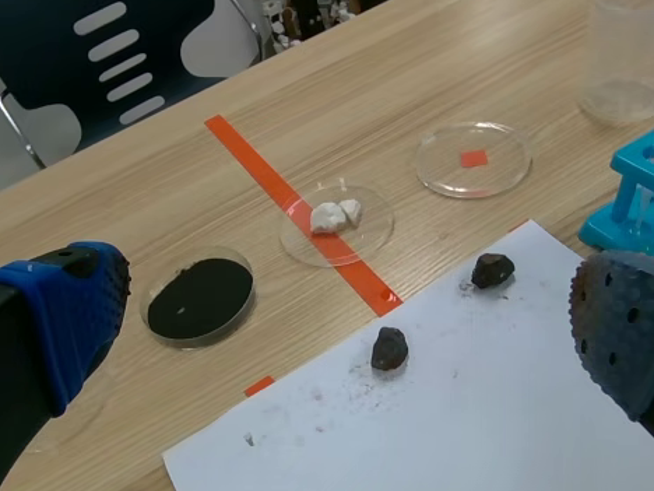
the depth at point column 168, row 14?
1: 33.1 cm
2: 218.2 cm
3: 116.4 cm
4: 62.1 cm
3
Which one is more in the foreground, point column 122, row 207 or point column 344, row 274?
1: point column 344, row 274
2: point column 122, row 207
1
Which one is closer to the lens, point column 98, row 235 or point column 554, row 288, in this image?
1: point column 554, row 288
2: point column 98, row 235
1
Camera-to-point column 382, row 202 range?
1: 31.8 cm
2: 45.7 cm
2
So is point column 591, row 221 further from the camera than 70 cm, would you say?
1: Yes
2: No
2
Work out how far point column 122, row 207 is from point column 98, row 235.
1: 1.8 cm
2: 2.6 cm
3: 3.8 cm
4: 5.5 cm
3
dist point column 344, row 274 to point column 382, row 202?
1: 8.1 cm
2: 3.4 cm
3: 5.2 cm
1
